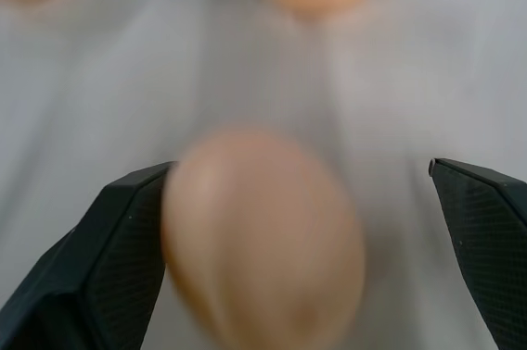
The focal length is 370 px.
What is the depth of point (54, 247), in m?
0.062
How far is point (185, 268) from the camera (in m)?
0.071
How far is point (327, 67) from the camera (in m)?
0.129
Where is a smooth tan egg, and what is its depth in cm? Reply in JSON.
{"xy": [263, 241], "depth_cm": 7.1}
